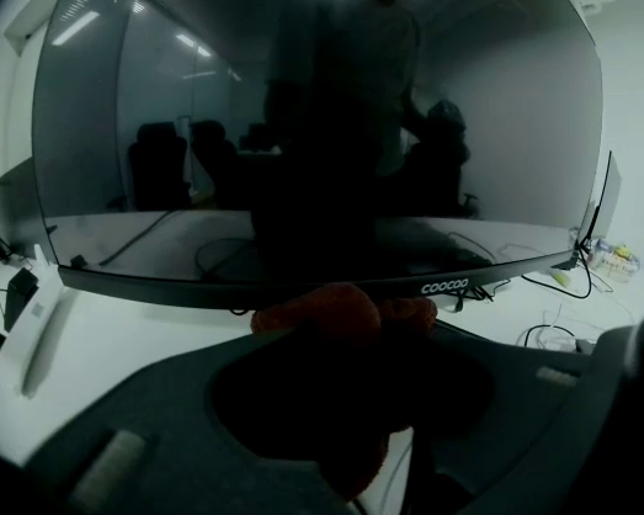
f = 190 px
Tell me if the monitor at 326,117 is farther away than the spot at pixel 331,296.
A) Yes B) No
B) No
In this image, which is closer: the spot at pixel 406,141 or the spot at pixel 504,282?
A) the spot at pixel 504,282 B) the spot at pixel 406,141
B) the spot at pixel 406,141
Which lies at the greater depth: the spot at pixel 232,323 or the spot at pixel 416,72?
A) the spot at pixel 232,323 B) the spot at pixel 416,72
A) the spot at pixel 232,323
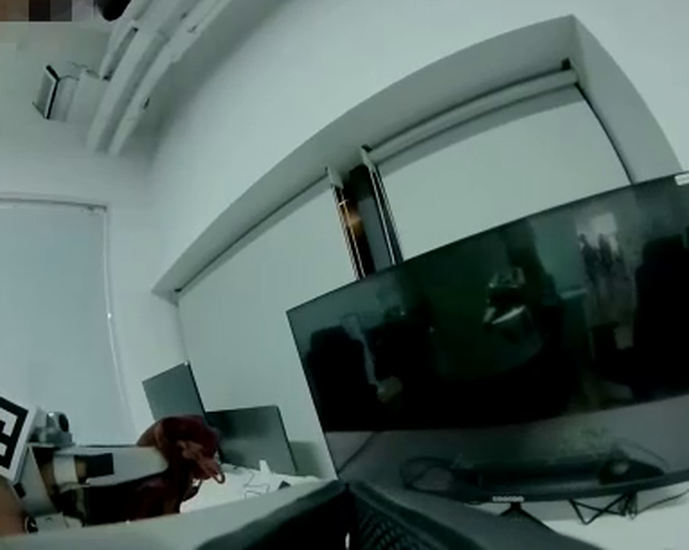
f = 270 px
Tell me if the spot at pixel 96,394 is farther away than the monitor at 520,337.
A) Yes B) No
A) Yes
In this image, which is closer: the spot at pixel 394,221 or the spot at pixel 585,288?
A) the spot at pixel 394,221 B) the spot at pixel 585,288
B) the spot at pixel 585,288
Which lies at the greater depth: the spot at pixel 571,308 or the spot at pixel 448,443?
A) the spot at pixel 448,443 B) the spot at pixel 571,308
A) the spot at pixel 448,443
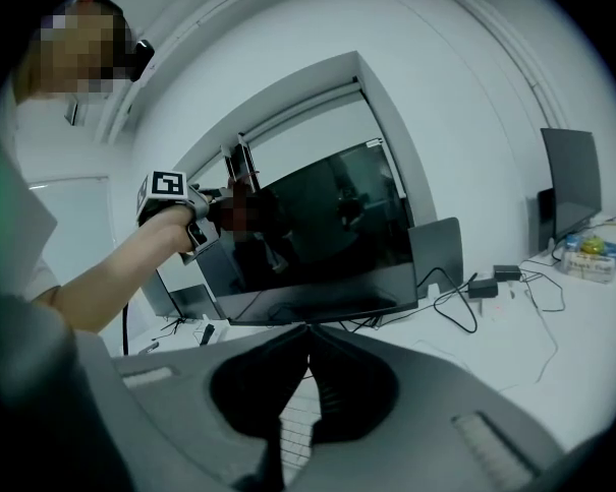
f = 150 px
Tell me if the wide black flat-screen computer monitor at 319,234 is farther away than the spot at pixel 171,246.
A) Yes B) No
A) Yes
In this image, which is closer: the spot at pixel 391,267 or the spot at pixel 186,284?
A) the spot at pixel 186,284 B) the spot at pixel 391,267
B) the spot at pixel 391,267
Which lies at the greater depth: the spot at pixel 385,159 or the spot at pixel 205,172?
A) the spot at pixel 205,172 B) the spot at pixel 385,159
A) the spot at pixel 205,172
